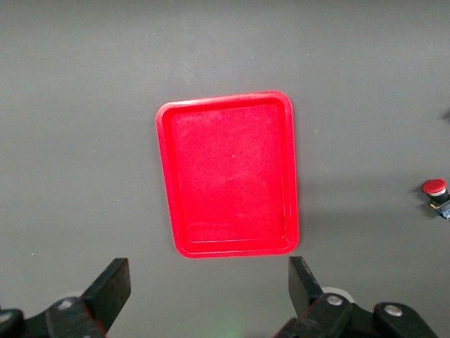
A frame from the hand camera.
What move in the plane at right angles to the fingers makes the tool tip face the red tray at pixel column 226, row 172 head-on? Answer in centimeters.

0.9 to the right / 2.4 up

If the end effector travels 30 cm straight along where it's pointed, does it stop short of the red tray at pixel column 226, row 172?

yes

